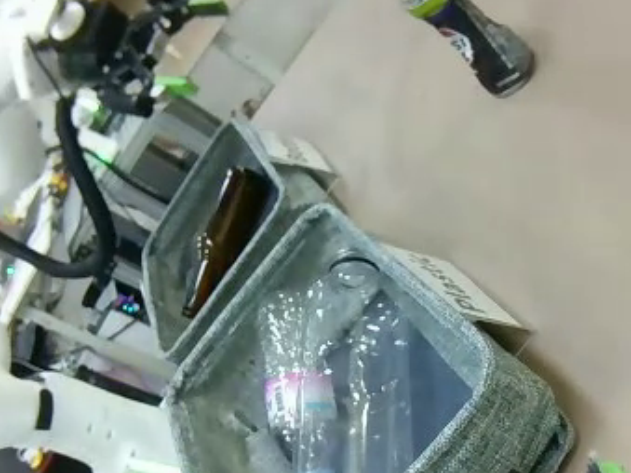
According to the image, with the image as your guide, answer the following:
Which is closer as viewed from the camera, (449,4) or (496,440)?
(496,440)

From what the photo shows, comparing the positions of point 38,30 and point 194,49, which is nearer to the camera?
point 38,30

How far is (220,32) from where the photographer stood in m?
2.033

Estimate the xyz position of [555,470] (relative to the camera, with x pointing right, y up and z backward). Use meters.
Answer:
(0.140, -0.136, -0.361)

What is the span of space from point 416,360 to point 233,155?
437 mm

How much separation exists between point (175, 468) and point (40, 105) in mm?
542

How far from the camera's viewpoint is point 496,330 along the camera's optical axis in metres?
0.428

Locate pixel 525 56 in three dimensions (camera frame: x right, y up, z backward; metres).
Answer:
(0.179, 0.159, -0.556)

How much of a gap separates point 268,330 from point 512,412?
27.1 centimetres

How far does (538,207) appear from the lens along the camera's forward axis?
485 millimetres

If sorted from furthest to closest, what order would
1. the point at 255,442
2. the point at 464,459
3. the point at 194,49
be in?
the point at 194,49 > the point at 255,442 > the point at 464,459

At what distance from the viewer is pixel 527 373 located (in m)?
0.353

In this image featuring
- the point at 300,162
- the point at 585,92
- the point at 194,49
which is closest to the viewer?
the point at 585,92

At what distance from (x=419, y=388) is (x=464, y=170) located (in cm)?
19.9

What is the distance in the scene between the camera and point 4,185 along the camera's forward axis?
68.8 centimetres

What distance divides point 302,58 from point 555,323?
2.166 feet

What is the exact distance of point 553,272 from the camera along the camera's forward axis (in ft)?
1.455

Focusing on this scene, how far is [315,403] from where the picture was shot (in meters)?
0.499

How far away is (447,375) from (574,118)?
0.732 feet

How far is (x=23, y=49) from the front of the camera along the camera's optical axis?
24.27 inches

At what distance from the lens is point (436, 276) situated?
0.463 m

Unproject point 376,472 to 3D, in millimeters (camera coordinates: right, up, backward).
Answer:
(43, -172, -472)
